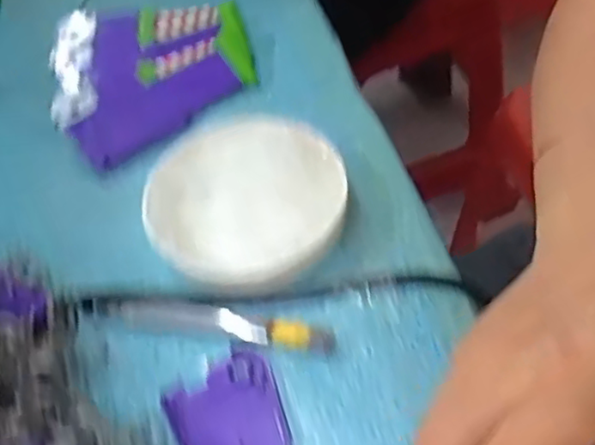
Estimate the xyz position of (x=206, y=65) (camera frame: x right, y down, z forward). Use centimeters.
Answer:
(-5.7, -9.9, 44.1)

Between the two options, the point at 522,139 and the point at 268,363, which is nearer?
the point at 268,363

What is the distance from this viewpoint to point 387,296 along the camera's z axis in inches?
13.25

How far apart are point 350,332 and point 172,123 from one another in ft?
0.60

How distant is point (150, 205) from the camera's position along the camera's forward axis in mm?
363

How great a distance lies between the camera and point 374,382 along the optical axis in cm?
31.9

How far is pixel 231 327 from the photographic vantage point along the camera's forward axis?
1.110ft

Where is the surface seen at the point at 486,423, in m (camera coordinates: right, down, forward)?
(0.058, 0.062, 0.199)

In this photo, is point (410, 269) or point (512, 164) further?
point (512, 164)

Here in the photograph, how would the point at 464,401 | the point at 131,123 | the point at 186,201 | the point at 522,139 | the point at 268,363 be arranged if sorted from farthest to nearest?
the point at 522,139 → the point at 131,123 → the point at 186,201 → the point at 268,363 → the point at 464,401

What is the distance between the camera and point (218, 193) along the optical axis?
371 millimetres

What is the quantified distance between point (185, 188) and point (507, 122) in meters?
0.64

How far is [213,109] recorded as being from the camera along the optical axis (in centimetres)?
43.2

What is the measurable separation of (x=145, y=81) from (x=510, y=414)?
31.8 cm

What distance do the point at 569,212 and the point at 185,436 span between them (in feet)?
0.66

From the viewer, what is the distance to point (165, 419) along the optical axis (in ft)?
1.04

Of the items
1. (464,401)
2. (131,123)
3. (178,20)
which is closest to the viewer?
(464,401)

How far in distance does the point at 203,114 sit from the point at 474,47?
0.67 metres

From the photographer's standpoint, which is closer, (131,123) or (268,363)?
(268,363)

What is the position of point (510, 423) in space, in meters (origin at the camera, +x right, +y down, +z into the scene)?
(0.064, 0.061, 0.193)

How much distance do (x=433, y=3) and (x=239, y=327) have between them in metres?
0.69

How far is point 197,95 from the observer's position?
1.432 feet

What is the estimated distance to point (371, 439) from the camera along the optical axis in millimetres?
306
